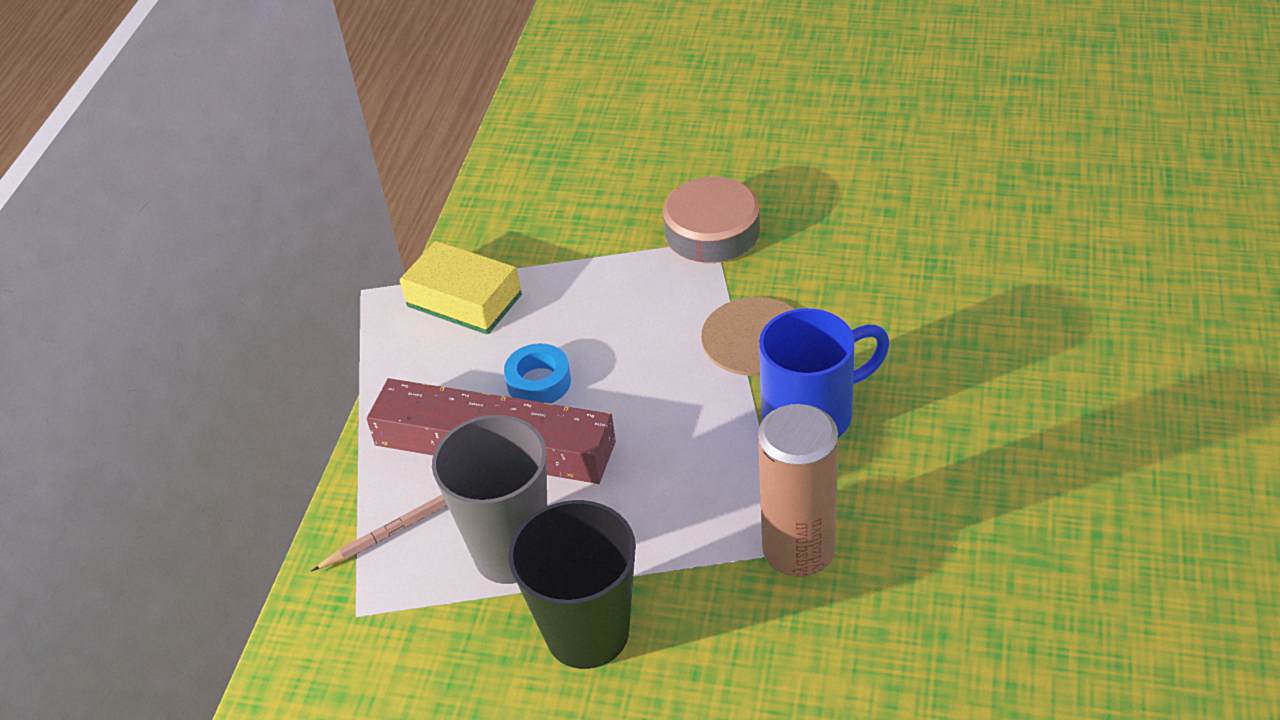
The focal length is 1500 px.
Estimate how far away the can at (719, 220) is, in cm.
131.1
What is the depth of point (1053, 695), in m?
1.002
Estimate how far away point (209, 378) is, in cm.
164.9
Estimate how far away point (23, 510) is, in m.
1.335
